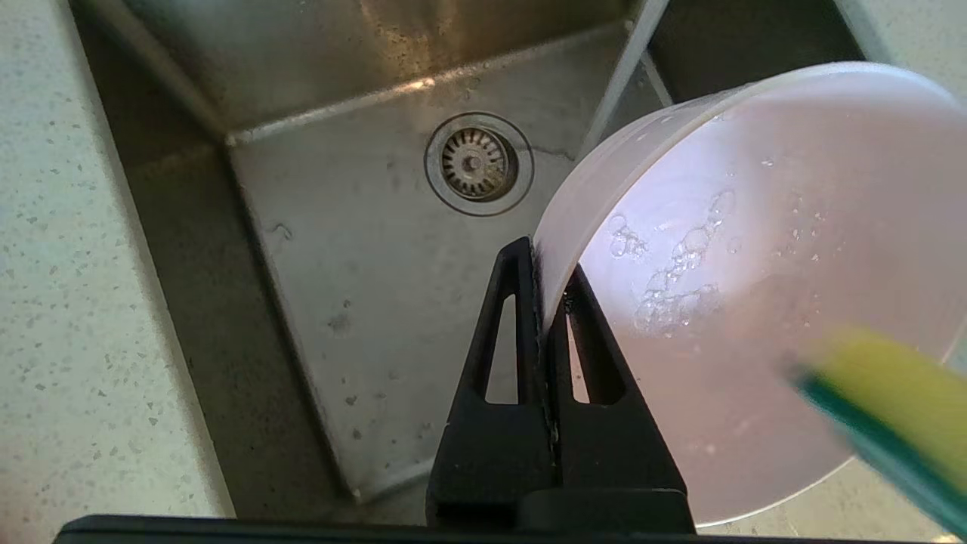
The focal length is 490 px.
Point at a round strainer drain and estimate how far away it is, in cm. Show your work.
Pixel: (478, 159)
Endpoints: (430, 140), (527, 188)
Apparent size = sqrt((527 - 430)^2 + (188 - 140)^2) = 108 px
True size ≈ 11.6 cm
Depth = focal length * true size / apparent size = 490 * 11.6 / 108 = 52.6 cm
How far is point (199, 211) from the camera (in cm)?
36.4
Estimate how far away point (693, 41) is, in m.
0.429
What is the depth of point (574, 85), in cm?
55.4
